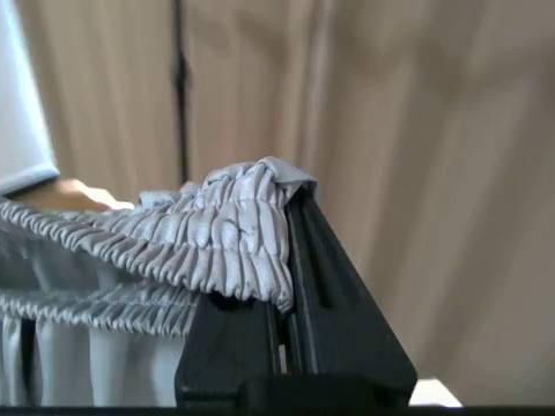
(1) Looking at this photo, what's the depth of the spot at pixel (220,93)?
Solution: The spot at pixel (220,93) sits 36.1 inches from the camera.
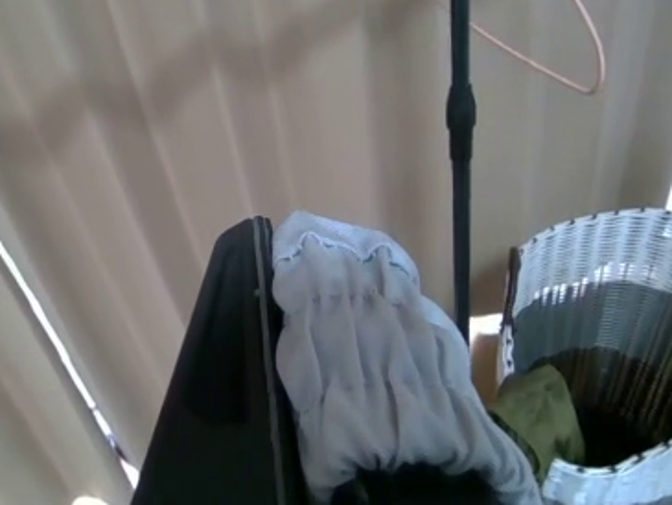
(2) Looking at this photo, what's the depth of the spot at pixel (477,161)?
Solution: The spot at pixel (477,161) sits 46.6 inches from the camera.
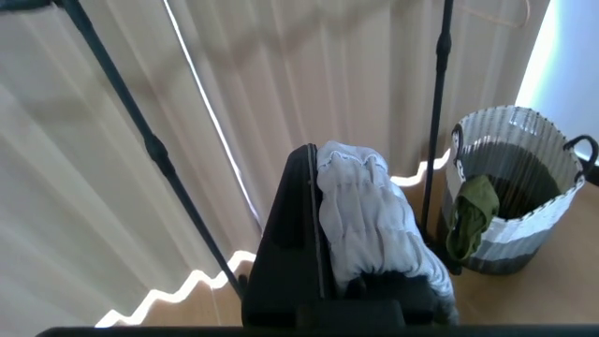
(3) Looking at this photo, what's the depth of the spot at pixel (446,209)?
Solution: The spot at pixel (446,209) sits 43.4 inches from the camera.
